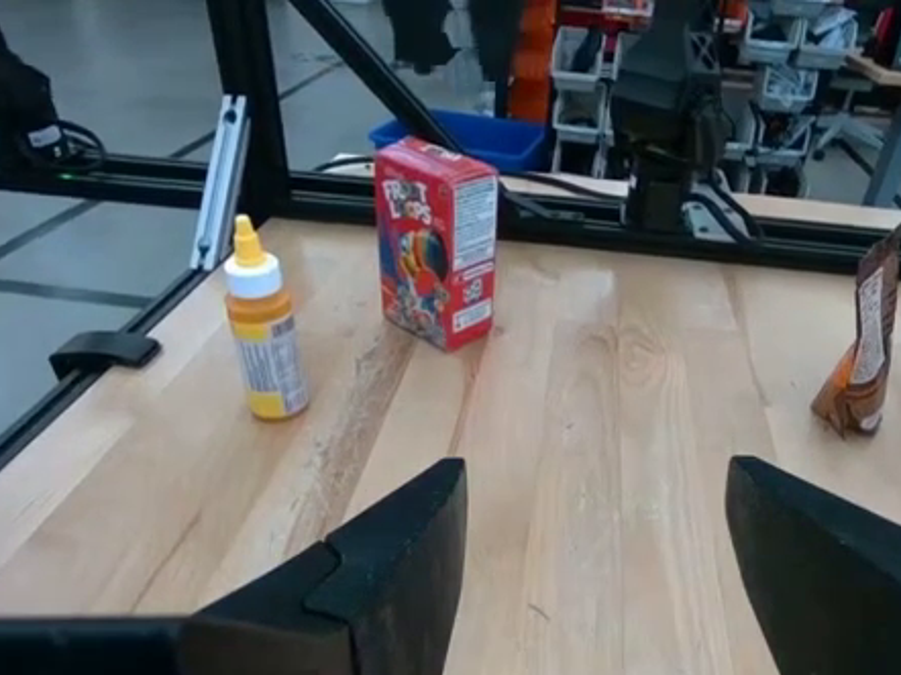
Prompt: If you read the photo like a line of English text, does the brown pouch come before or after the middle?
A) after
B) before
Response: A)

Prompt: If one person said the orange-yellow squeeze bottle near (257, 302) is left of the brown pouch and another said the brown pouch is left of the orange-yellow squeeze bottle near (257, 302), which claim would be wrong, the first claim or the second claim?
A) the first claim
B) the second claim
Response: B)

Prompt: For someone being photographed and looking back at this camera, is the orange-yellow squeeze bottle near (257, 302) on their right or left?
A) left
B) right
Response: B)

